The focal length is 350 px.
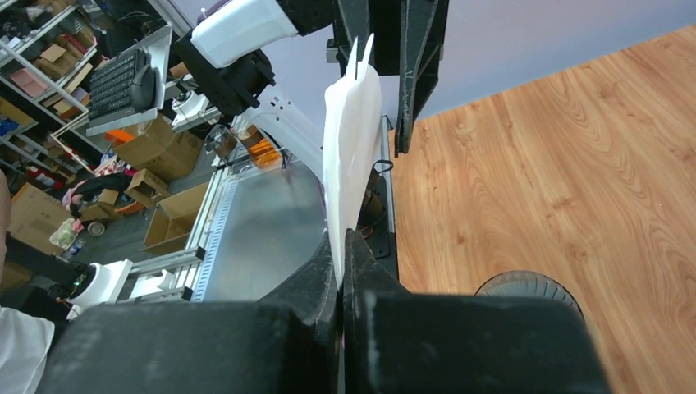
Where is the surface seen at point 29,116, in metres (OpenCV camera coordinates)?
(-3.407, -0.852, 3.769)

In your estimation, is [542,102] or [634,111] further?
[542,102]

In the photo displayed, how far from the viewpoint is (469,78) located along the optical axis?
809mm

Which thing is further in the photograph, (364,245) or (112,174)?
(112,174)

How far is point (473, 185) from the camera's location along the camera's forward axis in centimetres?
66.3

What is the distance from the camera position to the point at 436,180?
2.334ft

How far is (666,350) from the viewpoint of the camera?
405mm

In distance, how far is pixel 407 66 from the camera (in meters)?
0.183

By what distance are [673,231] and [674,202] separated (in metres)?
0.049

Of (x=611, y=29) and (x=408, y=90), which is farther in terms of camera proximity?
(x=611, y=29)

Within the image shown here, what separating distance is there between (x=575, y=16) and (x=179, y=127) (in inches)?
54.13

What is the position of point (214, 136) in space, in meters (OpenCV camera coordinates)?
(-0.380, -0.171, 1.031)

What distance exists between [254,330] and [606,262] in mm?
593

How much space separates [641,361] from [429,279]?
10.99 inches

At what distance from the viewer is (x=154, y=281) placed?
911mm

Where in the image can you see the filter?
[349,148]

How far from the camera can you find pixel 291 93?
2.849 ft

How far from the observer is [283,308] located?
38 mm
